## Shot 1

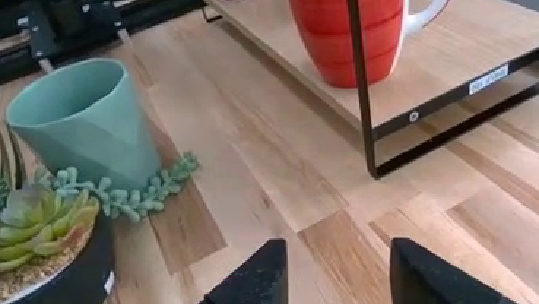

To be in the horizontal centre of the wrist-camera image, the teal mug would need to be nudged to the right.
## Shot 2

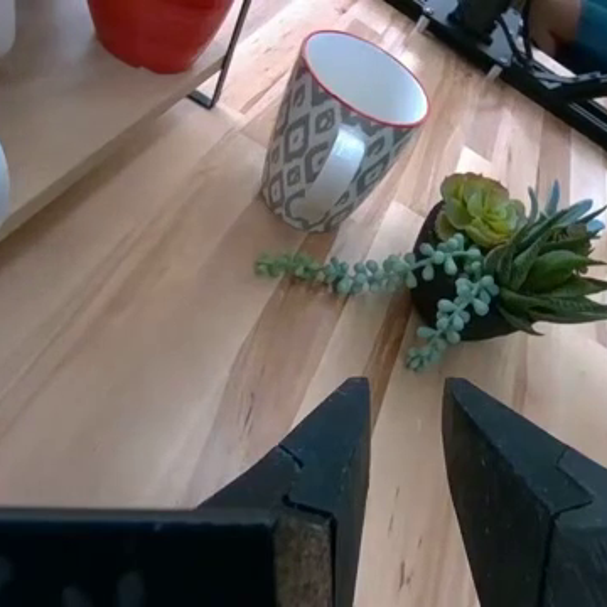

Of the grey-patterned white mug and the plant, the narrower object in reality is the plant.
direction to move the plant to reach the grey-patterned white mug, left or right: left
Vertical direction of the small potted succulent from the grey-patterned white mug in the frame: down
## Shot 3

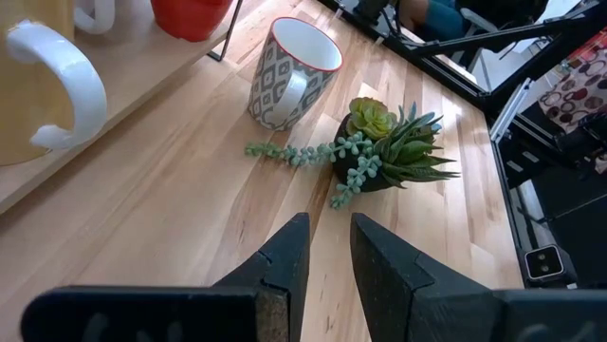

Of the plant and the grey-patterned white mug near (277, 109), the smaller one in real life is the plant.
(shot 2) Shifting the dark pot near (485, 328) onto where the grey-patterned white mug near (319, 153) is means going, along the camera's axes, 4 inches to the left, 4 inches up and 1 inch back.
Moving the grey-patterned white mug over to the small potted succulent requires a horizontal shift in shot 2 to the right.
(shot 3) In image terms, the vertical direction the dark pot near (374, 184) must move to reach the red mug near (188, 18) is up.
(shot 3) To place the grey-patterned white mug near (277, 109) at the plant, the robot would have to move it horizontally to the right in the image.
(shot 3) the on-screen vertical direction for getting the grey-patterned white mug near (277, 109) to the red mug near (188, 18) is up
